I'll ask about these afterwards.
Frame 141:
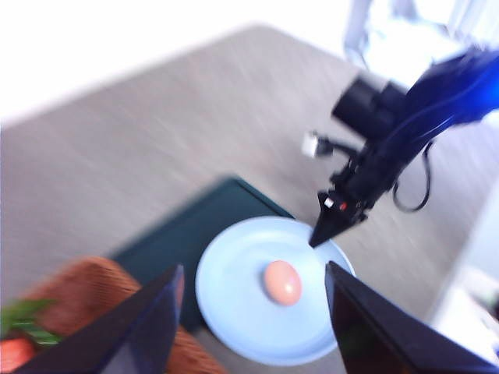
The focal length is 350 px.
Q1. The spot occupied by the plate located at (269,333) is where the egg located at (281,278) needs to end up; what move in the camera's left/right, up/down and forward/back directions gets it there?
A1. Left 1.7 centimetres; down 6.2 centimetres; back 2.4 centimetres

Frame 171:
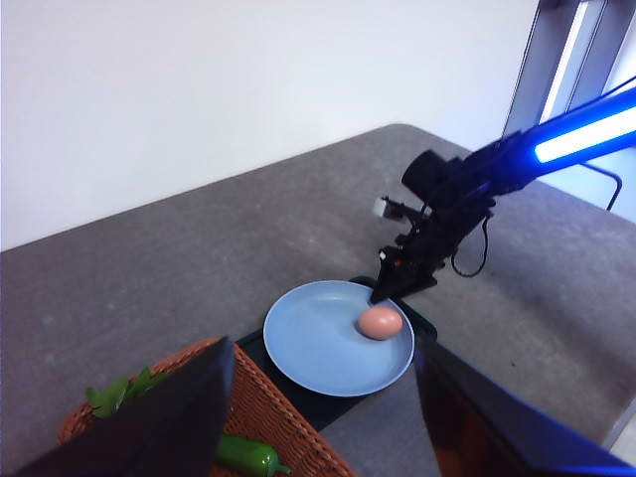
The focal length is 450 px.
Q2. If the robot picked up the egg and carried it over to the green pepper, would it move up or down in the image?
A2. Down

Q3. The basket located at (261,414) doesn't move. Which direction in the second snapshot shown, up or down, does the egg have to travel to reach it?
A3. Down

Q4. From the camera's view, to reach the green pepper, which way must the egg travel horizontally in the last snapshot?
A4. Left

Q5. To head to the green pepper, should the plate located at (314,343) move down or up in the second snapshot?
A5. Down

